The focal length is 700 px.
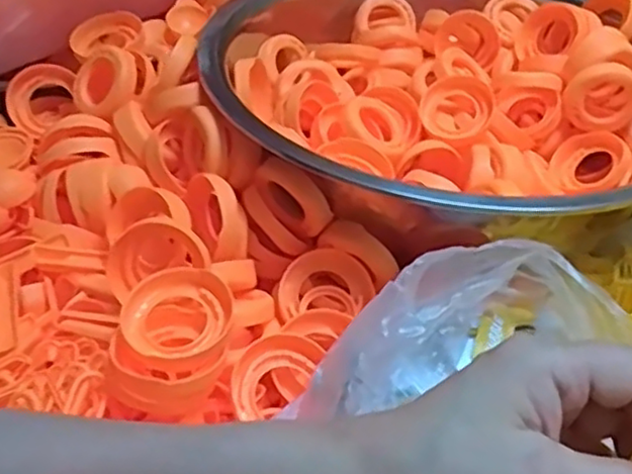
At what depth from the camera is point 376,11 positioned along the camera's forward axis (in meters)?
0.646

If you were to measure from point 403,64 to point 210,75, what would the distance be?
20.7 cm

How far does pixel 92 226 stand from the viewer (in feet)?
1.490

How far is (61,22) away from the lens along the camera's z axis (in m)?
0.618

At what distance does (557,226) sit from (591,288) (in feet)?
0.412

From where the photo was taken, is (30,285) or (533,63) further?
(533,63)

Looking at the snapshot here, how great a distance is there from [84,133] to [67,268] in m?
0.101

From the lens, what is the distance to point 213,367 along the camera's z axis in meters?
0.362

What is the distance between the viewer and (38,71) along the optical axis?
1.738 feet

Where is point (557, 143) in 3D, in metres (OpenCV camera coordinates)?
(0.197, -0.077, 0.559)

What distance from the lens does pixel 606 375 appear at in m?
0.237

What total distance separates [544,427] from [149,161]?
12.71 inches

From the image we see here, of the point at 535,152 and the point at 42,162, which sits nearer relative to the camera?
the point at 42,162

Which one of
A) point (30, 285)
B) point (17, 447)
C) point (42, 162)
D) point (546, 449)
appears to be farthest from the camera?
point (42, 162)

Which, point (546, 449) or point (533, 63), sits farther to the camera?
point (533, 63)

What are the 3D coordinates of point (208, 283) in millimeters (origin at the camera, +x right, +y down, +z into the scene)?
(-59, 26, 391)

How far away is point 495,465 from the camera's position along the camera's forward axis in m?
0.219

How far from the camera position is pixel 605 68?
52.9cm

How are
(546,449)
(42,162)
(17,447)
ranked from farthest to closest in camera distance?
(42,162)
(17,447)
(546,449)

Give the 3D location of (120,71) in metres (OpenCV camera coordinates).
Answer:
(-0.139, -0.118, 0.495)

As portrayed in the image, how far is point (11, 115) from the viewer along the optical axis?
21.09 inches

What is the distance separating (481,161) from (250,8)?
23.6 cm

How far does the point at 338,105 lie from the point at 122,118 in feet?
0.521
